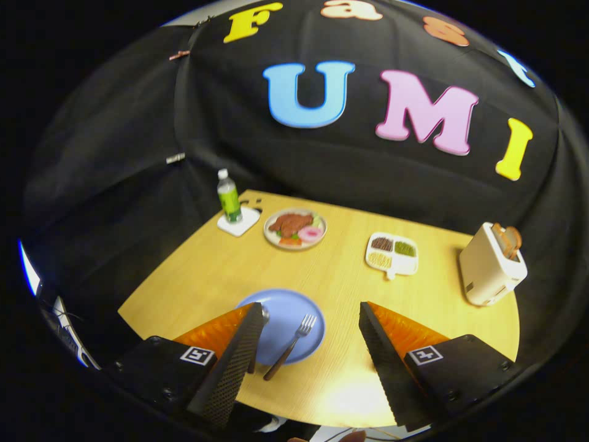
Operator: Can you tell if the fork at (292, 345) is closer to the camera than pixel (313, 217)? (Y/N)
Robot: Y.
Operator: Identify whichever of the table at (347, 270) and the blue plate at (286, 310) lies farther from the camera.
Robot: That's the table.
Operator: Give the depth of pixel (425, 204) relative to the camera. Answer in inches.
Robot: Looks like 25.2 inches.
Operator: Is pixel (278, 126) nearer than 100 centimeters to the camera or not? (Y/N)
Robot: Y.
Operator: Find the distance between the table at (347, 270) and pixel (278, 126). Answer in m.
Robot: approx 0.613 meters
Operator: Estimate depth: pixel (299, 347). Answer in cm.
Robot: Pixel (299, 347) sits about 32.4 centimeters away.
